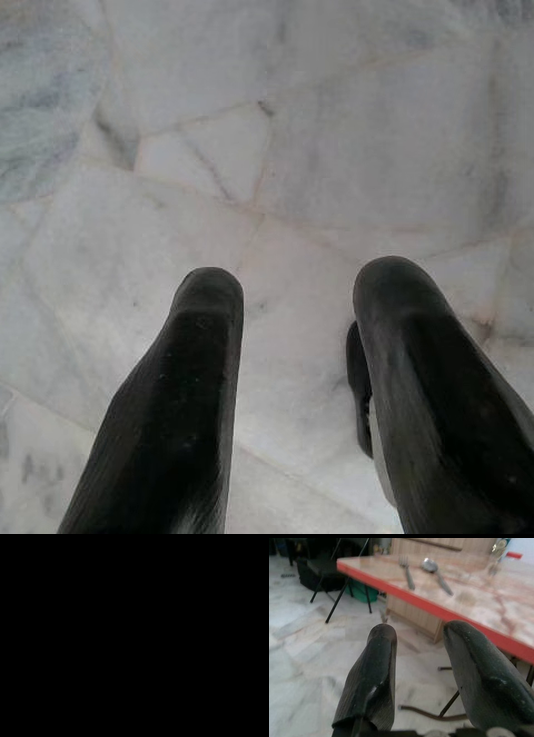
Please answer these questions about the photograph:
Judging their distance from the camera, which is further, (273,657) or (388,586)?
(273,657)

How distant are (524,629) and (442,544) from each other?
996mm

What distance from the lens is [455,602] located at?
0.28 metres

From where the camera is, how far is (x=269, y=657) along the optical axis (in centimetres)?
104.7

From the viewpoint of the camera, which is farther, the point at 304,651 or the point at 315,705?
the point at 304,651

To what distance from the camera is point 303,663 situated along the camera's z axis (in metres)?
1.05

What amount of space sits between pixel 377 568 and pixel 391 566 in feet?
0.12

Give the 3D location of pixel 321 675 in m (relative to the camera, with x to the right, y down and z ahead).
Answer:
(-0.462, 0.219, 0.999)

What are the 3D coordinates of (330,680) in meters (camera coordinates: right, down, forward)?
(-0.402, 0.242, 0.981)

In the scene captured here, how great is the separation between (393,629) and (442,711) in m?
0.78

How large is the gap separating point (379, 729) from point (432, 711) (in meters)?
0.91

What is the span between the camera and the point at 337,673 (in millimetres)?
1026

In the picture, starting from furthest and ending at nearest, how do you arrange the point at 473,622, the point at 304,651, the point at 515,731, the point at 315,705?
the point at 304,651, the point at 315,705, the point at 473,622, the point at 515,731

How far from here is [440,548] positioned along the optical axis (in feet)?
3.53

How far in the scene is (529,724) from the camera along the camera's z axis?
0.06m

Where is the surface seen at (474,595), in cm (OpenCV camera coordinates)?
(13.9, -7.9, 32.7)

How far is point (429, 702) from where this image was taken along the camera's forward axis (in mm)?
945

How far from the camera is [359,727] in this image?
0.06 m

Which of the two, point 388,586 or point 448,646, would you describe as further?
point 388,586

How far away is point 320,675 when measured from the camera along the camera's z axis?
3.280 ft

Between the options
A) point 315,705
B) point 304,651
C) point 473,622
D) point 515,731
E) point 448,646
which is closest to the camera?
point 515,731

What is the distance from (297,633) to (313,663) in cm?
35.0

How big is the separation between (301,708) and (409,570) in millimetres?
834
